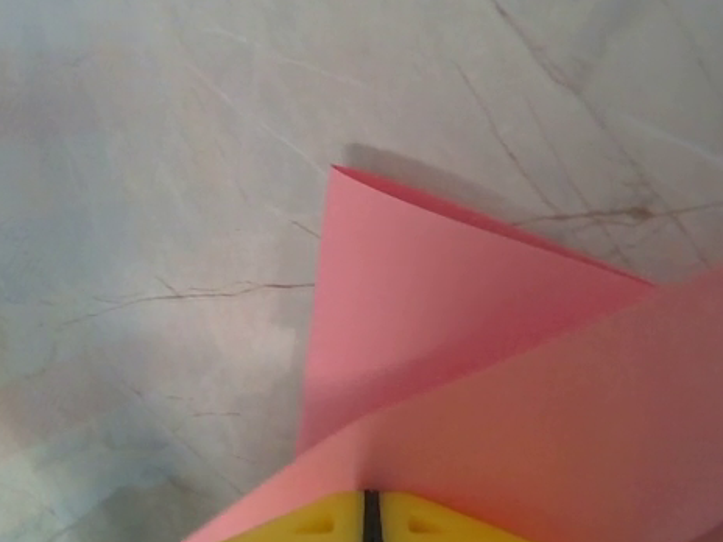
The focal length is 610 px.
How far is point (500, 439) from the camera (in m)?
0.084
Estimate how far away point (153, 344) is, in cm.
14.5
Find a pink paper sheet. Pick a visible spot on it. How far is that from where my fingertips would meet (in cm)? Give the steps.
Where the fingertips would meet: pixel (373, 524), depth ≈ 9.3 cm
Pink paper sheet: pixel (435, 290), depth ≈ 8.8 cm
Ahead = object depth - fingertip depth = 8.8 - 9.3 = -0.5 cm
Right of the fingertips ≈ 0.9 cm
Down from the fingertips ≈ -3.5 cm
Straight-line distance = √(ahead² + right² + down²) = √((-0.5)² + 0.9² + (-3.5)²) = 3.6 cm
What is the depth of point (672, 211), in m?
0.067
